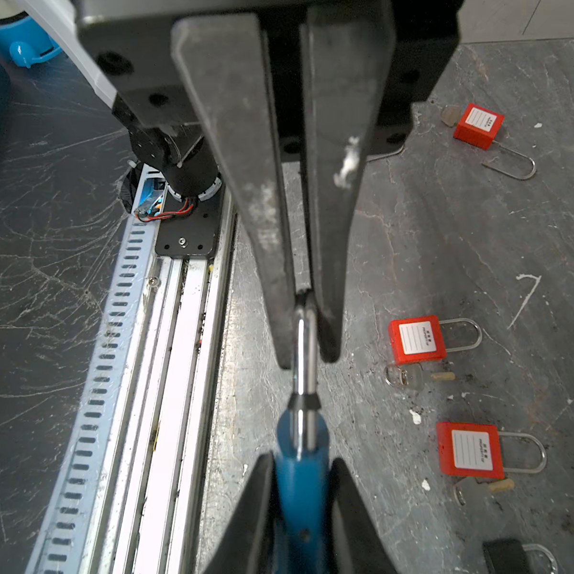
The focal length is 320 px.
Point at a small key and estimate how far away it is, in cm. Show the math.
Position in the image: (405, 377)
Edges: (385, 376), (455, 376)
Size in pixels = 455 - 385 = 70 px
Physical size ≈ 6.6 cm
Depth = focal length · physical size / size in pixels = 320 · 6.6 / 70 = 30.2 cm
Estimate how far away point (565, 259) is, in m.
0.347
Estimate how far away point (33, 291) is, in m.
0.376
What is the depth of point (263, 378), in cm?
32.5
